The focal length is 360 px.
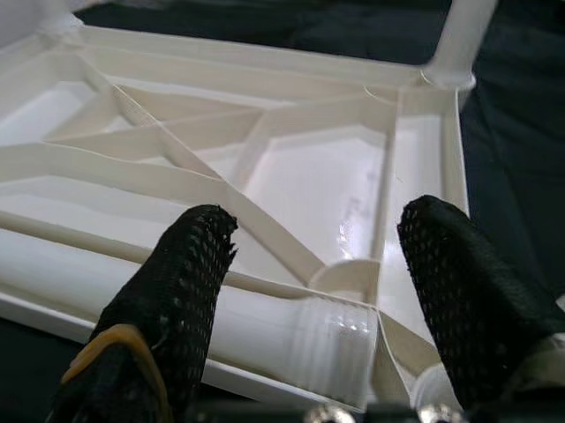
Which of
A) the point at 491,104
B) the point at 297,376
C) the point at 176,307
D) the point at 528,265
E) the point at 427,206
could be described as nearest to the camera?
the point at 176,307

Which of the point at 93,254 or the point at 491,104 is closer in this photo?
the point at 93,254

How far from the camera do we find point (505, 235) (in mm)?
239

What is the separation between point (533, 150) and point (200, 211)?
332 millimetres

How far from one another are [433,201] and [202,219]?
0.188 feet

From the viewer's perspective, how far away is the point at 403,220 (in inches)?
3.91

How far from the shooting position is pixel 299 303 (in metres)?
0.141

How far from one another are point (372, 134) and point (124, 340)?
0.864ft

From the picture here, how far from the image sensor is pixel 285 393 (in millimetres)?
123

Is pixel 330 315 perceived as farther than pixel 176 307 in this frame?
Yes

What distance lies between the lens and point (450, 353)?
0.237ft

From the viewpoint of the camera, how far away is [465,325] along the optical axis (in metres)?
0.067

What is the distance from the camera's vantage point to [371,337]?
5.06 inches

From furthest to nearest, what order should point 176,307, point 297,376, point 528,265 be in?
point 528,265
point 297,376
point 176,307

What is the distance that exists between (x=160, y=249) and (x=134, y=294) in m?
0.014

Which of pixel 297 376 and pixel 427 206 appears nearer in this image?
pixel 427 206

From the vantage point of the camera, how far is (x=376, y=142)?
28.3 cm

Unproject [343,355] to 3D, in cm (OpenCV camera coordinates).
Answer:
(2.1, 5.1, 12.5)

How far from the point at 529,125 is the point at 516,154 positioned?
61 mm

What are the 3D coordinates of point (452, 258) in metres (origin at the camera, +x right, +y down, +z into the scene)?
(0.034, 0.010, 0.072)

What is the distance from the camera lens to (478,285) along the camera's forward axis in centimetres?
6.4

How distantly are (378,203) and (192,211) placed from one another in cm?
16.5

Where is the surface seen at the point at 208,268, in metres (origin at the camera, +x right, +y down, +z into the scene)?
(-0.017, 0.014, 0.082)
